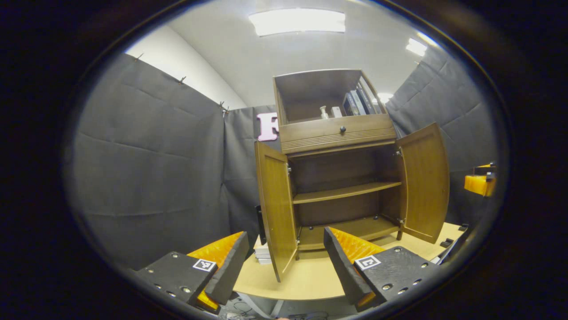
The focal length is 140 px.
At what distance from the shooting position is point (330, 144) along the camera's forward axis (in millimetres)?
630

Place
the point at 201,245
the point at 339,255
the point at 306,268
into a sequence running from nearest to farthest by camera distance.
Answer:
the point at 339,255 < the point at 306,268 < the point at 201,245

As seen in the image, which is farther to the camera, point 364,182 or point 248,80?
point 248,80

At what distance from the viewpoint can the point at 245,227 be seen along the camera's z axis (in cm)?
113.6

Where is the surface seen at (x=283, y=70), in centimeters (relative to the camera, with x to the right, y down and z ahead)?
(2.3, -184.5, 203.8)

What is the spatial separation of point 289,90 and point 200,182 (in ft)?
3.397

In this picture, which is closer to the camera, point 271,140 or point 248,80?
point 271,140

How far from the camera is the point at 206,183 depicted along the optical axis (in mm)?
969

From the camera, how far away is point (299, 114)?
3.579ft

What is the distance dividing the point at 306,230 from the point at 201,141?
44.40 inches

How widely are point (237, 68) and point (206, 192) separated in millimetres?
2327

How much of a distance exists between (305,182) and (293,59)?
2.256 meters

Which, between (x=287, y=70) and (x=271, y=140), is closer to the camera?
(x=271, y=140)

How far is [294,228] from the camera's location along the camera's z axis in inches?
24.47

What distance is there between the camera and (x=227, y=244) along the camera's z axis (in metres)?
0.113

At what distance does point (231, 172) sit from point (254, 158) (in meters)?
0.268

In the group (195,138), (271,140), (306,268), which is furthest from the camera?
(271,140)

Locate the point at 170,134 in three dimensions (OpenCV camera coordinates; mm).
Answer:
(-776, -213, 744)

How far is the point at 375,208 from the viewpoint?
860mm

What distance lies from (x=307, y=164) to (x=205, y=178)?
2.569ft

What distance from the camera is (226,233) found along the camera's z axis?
96.9 centimetres

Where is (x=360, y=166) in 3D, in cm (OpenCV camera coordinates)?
(56.6, 3.3, 91.4)

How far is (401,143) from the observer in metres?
0.515
